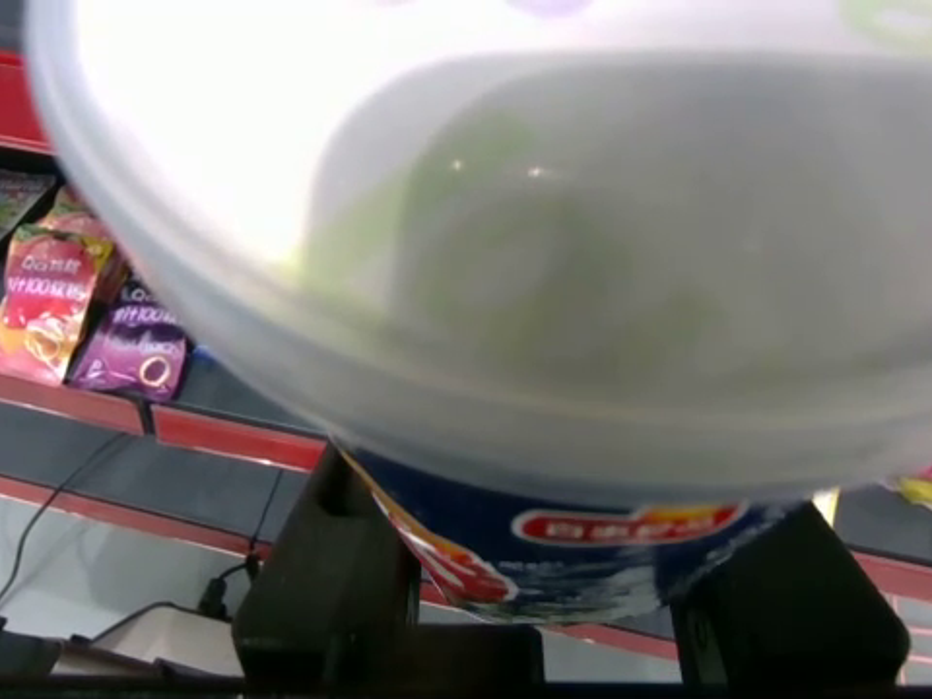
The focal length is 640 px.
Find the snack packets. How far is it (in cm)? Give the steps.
Position in the image: (45, 292)
Edges: (14, 373), (67, 233)
Apparent span = √((67 − 14)² + (373 − 233)²) = 150 px
Physical span ≈ 16.0 cm
Depth = focal length × physical span ÷ apparent span = 640 × 16.0 ÷ 150 = 68.3 cm
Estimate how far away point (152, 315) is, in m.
0.674
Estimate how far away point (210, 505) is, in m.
1.002
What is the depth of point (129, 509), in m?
1.007
